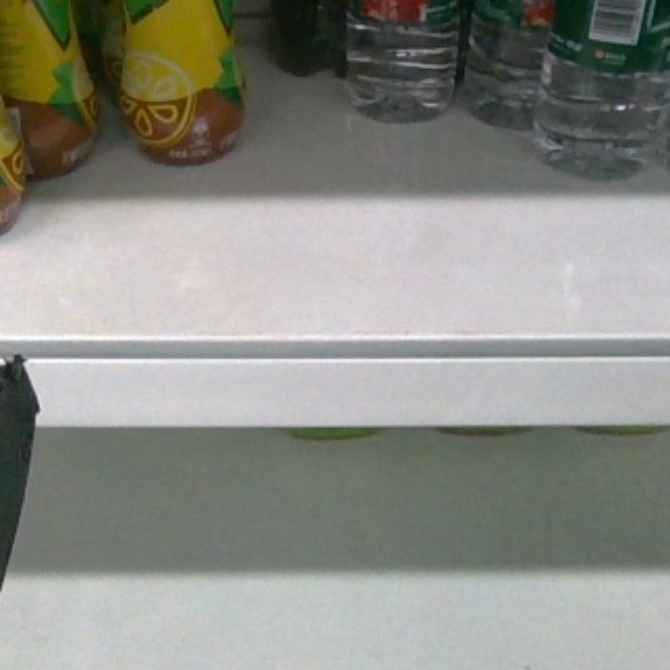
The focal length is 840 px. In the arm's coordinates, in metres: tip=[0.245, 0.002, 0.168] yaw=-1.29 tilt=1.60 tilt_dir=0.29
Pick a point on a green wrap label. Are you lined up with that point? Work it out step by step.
Green wrap label: at (621, 5)
Where the gripper would land if lowered straight down: below the image
Error right in the image ~ 0.139 m
Error up in the image ~ 0.304 m
Image right, in the arm's axes = (cos(yaw), sin(yaw)) = (cos(-1.29), sin(-1.29)) = (0.277, -0.961)
Image up, in the arm's axes = (-sin(yaw), cos(yaw)) = (0.961, 0.277)
Move = error right * image right + error up * image up = 0.139 * (0.277, -0.961) + 0.304 * (0.961, 0.277) = (0.331, -0.049) m
New position = tip + move = (0.245, 0.002) + (0.331, -0.049) = (0.576, -0.047) m
Length of the move = sqrt(0.331**2 + (-0.049)**2) = 0.335 m
Lined up (within 0.02 m)? 0.335 >= 0.02, so no
